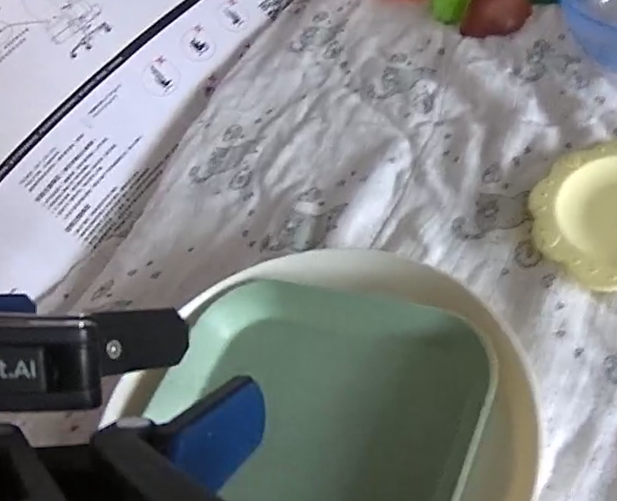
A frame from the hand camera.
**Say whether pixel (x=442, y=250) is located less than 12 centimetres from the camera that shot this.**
no

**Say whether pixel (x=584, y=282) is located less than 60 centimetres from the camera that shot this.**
yes

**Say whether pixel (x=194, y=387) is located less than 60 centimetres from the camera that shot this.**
yes

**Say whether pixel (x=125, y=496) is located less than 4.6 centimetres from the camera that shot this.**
no

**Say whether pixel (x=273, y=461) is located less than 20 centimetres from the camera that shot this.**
no

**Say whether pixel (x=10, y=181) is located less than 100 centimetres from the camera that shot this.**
yes

